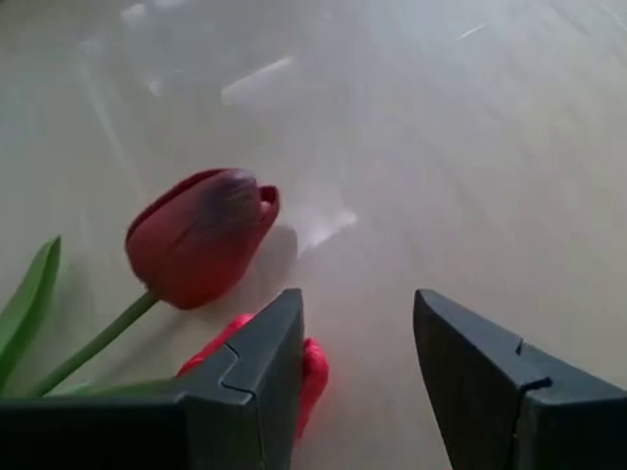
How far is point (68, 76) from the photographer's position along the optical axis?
0.609 feet

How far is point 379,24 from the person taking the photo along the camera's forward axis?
0.178 meters

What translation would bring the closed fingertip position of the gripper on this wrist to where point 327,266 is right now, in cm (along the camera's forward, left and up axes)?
(3.0, 0.9, 0.8)

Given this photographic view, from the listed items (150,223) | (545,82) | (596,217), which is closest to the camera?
(150,223)

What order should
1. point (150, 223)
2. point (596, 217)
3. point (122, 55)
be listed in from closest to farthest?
point (150, 223)
point (596, 217)
point (122, 55)

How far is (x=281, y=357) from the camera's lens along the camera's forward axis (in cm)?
7.2

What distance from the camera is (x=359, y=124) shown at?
15.9 cm

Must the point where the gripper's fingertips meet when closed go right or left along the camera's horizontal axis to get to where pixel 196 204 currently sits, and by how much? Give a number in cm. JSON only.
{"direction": "left", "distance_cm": 4.5}

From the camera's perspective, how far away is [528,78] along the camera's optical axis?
15.9 cm

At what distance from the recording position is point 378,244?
0.140 m

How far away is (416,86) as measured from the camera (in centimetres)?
16.3

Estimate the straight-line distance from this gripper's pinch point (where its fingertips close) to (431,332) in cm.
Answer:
2.1

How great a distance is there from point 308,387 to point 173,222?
0.182 ft

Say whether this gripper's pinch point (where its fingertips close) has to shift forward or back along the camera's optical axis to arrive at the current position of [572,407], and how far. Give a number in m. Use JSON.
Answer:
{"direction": "back", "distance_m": 0.059}

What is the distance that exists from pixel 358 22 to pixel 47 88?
0.136 metres

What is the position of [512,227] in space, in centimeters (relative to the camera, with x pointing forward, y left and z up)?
(13.7, -6.6, 0.2)

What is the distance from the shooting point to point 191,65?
180 millimetres

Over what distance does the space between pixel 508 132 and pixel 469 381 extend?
109 millimetres

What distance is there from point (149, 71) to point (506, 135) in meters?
0.147

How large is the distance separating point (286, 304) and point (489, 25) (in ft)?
0.496

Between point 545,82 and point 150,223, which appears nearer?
point 150,223

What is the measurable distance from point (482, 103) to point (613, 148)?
0.047 m

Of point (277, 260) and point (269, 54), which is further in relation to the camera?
point (269, 54)

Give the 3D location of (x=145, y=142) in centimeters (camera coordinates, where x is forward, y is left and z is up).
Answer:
(16.7, 6.5, 3.6)

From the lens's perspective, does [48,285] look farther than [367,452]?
Yes

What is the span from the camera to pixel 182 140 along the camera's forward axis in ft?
0.542

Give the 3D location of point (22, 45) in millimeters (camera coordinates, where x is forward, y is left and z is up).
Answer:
(196, 133, 87)
